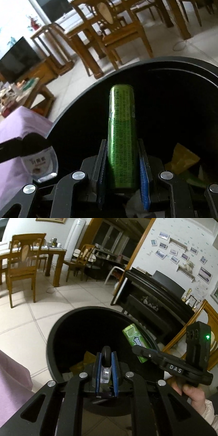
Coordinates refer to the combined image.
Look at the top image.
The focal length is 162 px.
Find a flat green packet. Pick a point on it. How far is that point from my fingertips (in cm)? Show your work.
Where the fingertips would meet: pixel (121, 153), depth ≈ 12.9 cm
Flat green packet: pixel (121, 133), depth ≈ 10.5 cm
Ahead = object depth - fingertip depth = 10.5 - 12.9 = -2.4 cm
Right of the fingertips ≈ 0.0 cm
Down from the fingertips ≈ -2.1 cm
Total distance = sqrt(ahead^2 + right^2 + down^2) = sqrt((-2.4)^2 + 0.0^2 + (-2.1)^2) = 3.2 cm
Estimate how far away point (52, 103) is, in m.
2.54
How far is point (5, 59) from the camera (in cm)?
320.2
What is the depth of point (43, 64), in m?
3.25
